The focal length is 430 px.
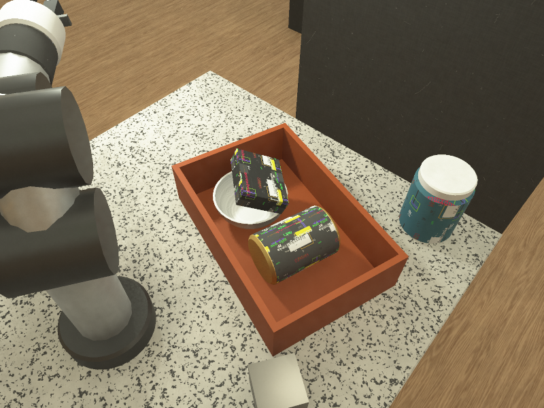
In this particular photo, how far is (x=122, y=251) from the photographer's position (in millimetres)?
637

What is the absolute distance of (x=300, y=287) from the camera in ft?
1.968

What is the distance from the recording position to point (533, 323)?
4.260 feet

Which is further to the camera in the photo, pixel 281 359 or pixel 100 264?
pixel 281 359

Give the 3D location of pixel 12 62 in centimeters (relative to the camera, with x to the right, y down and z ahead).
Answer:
(-27.6, -15.1, 45.9)

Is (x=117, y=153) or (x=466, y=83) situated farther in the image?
(x=466, y=83)

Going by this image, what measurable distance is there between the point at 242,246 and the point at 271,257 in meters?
0.101

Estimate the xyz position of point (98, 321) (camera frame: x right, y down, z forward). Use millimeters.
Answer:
(-193, 132, 482)

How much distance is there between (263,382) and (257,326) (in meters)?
0.090

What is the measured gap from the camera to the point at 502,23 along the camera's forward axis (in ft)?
2.635

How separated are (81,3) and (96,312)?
259.8cm

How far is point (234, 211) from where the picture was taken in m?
0.677

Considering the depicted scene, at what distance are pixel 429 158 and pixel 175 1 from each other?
7.852 ft

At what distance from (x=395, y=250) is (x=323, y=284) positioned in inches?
4.43

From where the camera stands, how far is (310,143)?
31.08 inches

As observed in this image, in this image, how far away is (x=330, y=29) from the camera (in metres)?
1.075

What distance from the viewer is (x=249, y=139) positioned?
68.4 centimetres

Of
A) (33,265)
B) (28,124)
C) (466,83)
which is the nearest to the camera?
(28,124)

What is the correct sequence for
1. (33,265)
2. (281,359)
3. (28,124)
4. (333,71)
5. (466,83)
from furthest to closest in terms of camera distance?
(333,71) → (466,83) → (281,359) → (33,265) → (28,124)

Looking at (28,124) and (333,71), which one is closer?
(28,124)

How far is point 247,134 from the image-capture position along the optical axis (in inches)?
31.64

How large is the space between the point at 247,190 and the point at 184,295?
168mm

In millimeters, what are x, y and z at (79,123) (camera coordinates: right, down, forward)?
(-177, -74, 398)
